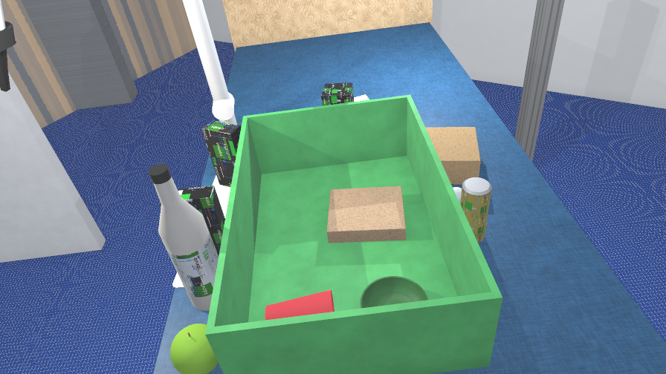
Q: Work out how far the bottle at (x=186, y=239) is from the camera's viewpoint. Use cm. Just the number.
A: 74.4
Q: How far are the box at (x=457, y=151) and the can at (x=476, y=204) from each other? Use cm. Just the number.
A: 23.6
Q: Tell me how far into the scene the can at (x=476, y=204) sits, measured from the camera. Use cm. Just the number.
A: 84.9
Q: What's the z-distance of the box at (x=457, y=151) from the camera? Use cm. Just the number.
A: 105.5
Q: Between point (x=64, y=338) and point (x=401, y=167), which is at greater depth?
A: point (x=64, y=338)
Q: Need depth of point (x=285, y=141) from the camera. Use cm. Just the number.
A: 112.2
